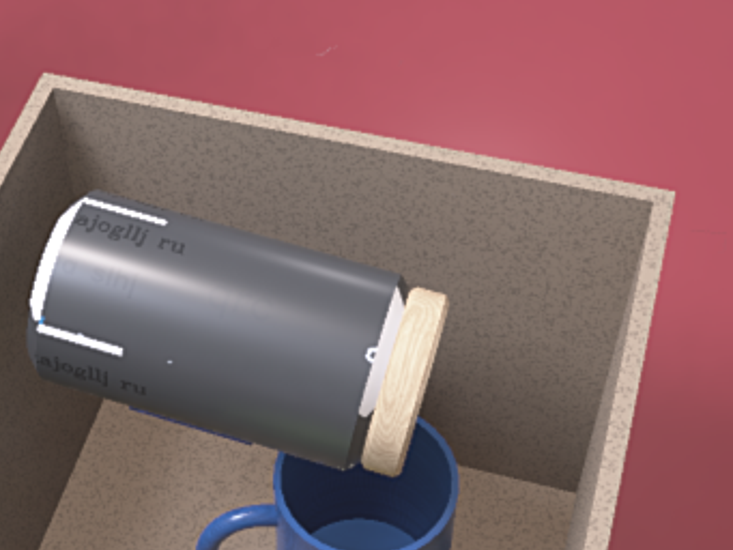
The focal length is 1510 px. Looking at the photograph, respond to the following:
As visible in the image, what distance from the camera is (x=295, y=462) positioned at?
2.185ft

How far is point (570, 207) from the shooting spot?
600mm

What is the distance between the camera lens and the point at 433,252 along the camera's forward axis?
641 mm

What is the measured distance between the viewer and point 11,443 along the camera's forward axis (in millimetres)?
658

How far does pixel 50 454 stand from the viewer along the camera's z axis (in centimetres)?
71.4

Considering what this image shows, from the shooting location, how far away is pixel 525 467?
2.459ft

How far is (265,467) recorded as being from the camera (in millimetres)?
760

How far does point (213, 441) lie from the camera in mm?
769
